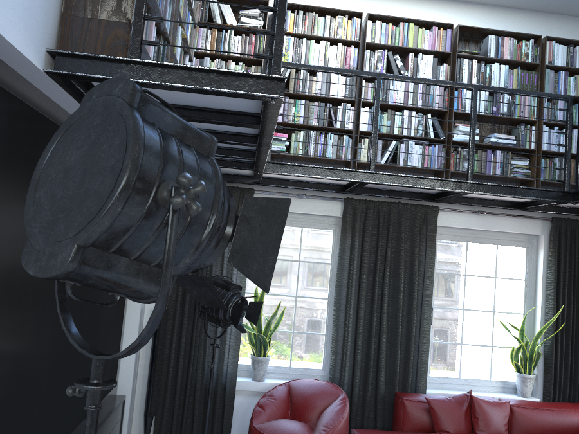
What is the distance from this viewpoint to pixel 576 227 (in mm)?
5598

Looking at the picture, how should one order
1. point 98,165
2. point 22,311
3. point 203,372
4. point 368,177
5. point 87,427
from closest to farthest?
1. point 98,165
2. point 87,427
3. point 22,311
4. point 368,177
5. point 203,372

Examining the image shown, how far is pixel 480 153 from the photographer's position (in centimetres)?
540

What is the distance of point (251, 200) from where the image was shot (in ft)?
3.91

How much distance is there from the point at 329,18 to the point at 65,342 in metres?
3.69

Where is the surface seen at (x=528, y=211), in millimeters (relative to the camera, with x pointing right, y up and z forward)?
(2405, 52, 5675)

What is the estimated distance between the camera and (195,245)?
1064 mm

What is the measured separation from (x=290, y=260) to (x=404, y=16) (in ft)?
8.91

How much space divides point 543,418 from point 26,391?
436 cm

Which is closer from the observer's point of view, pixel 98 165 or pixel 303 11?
pixel 98 165

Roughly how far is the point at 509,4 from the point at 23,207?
16.9 feet

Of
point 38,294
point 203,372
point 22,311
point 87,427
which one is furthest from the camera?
point 203,372

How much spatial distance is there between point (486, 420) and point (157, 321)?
4.60 meters

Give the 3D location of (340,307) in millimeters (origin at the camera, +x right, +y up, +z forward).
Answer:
(482, -852, 5381)

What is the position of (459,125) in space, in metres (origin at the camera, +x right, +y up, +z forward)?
(1.63, 0.88, 5.41)

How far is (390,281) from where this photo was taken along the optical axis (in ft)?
17.8

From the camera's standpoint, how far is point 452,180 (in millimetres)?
4645

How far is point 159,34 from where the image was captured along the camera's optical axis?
10.8ft

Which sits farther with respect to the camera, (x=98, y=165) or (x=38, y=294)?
(x=38, y=294)

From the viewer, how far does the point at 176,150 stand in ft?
3.39

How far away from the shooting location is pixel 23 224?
8.26 ft

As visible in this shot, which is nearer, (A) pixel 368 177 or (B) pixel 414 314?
(A) pixel 368 177

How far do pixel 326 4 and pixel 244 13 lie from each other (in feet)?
2.90
